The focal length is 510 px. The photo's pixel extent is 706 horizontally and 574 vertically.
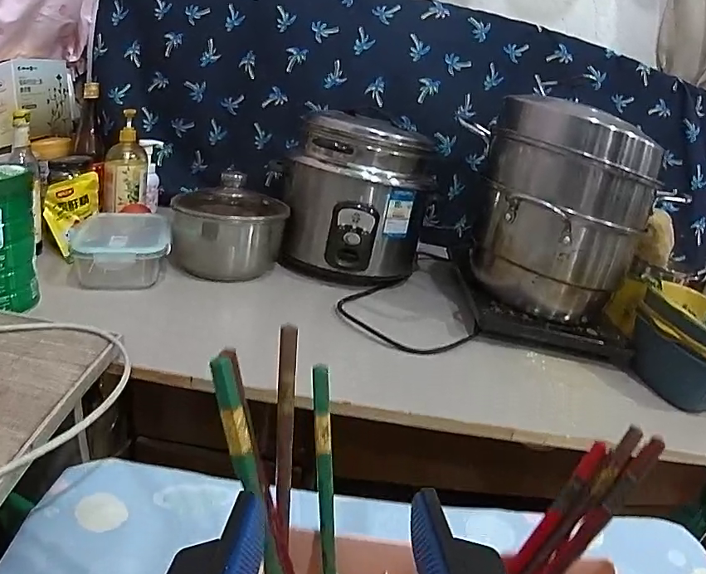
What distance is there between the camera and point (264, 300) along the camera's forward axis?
72.5 cm

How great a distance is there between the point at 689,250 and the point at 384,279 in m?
0.69

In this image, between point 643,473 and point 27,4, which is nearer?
point 643,473

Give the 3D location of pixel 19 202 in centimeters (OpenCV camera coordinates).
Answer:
(-40.2, -11.9, 52.3)

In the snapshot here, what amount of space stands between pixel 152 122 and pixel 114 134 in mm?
88

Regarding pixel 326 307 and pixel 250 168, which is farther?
pixel 250 168

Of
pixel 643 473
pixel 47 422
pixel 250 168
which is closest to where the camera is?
pixel 643 473

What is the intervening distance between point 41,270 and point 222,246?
29.8 cm

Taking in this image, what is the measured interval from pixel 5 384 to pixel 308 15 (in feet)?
2.79

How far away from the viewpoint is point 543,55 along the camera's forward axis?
0.92 m

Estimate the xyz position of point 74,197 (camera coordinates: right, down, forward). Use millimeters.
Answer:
(-466, -167, 766)

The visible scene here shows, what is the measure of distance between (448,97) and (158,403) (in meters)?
0.77

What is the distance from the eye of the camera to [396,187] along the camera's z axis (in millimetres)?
773

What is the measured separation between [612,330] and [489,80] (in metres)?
0.54

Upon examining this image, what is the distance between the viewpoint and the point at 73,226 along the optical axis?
2.492 feet

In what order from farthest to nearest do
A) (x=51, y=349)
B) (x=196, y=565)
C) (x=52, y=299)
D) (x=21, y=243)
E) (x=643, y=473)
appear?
(x=52, y=299) > (x=21, y=243) > (x=51, y=349) > (x=643, y=473) > (x=196, y=565)

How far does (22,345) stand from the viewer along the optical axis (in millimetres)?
458

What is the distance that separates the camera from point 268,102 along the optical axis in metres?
0.99

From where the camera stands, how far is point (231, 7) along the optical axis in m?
0.91

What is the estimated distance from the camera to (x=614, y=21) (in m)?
0.98

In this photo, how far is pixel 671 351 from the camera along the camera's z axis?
653mm

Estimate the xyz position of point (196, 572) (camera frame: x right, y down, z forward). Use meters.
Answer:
(-0.029, 0.051, 0.079)

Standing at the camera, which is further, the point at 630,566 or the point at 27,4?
the point at 27,4
